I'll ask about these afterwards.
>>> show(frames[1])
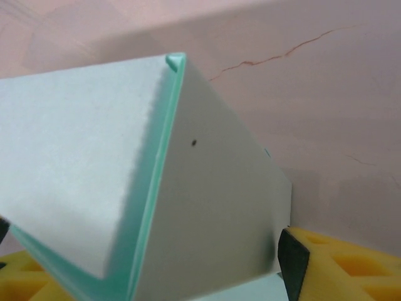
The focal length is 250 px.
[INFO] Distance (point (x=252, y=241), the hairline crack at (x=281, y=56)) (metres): 0.105
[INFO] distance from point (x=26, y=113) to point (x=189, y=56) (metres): 0.127
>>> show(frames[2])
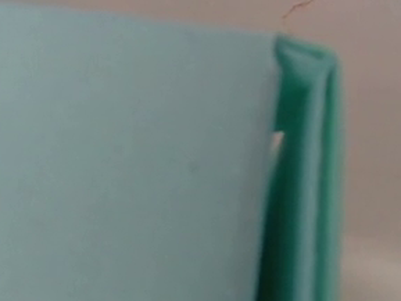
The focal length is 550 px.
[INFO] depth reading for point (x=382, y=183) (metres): 0.177
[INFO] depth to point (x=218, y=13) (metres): 0.199
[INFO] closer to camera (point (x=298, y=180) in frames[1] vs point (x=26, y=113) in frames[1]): point (x=26, y=113) in frames[1]
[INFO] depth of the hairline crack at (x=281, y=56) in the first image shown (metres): 0.138
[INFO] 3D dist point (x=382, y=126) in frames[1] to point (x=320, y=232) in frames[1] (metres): 0.055
